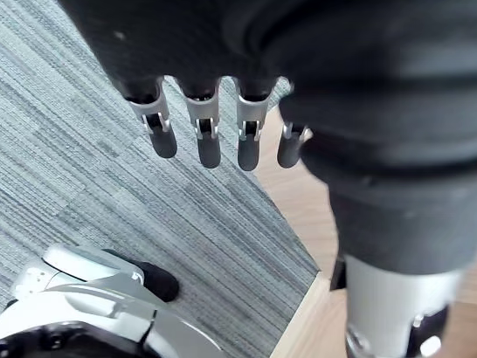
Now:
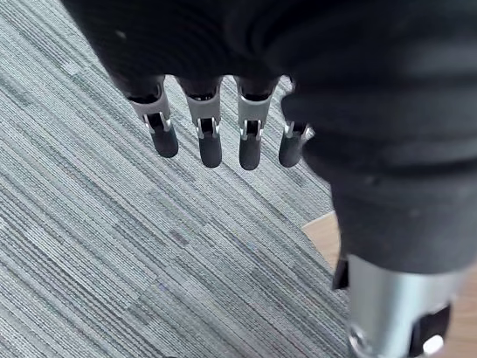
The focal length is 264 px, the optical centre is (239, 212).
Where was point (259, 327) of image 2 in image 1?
[190, 235]
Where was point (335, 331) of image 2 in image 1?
[261, 241]
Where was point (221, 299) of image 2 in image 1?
[154, 210]
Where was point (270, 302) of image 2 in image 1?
[203, 215]
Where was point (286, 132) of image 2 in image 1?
on the gripper
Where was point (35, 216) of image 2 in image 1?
out of view
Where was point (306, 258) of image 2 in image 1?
[240, 177]
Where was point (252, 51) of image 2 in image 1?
on the gripper
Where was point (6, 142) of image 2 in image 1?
out of view
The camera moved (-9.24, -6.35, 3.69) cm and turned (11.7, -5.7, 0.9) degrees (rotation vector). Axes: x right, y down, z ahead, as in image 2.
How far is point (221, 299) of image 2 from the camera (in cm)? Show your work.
In image 1: (154, 210)
Lens distortion: small
Corrected for the turn = (154, 210) rotated by (-11.7, 5.7, -0.9) degrees = (181, 265)
Shift in x = 181 − 221 = -40 px
Pixels from centre = 181 − 239 = -58 px
Depth = (focal length × move right − pixels from centre × move ahead) ÷ shift = (264 × (-9.24) − (-58) × 3.69) ÷ (-40) = (-2439.36 − (-214.02)) ÷ (-40) = -2225.34 ÷ (-40) = 55.6 cm
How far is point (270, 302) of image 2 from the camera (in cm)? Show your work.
In image 1: (203, 215)
Lens distortion: small
Corrected for the turn = (203, 215) rotated by (-11.7, 5.7, -0.9) degrees = (230, 270)
Shift in x = 230 − 270 = -40 px
Pixels from centre = 230 − 239 = -9 px
Depth = (focal length × move right − pixels from centre × move ahead) ÷ shift = (264 × (-9.24) − (-9) × 3.69) ÷ (-40) = (-2439.36 − (-33.21)) ÷ (-40) = -2406.15 ÷ (-40) = 60.2 cm
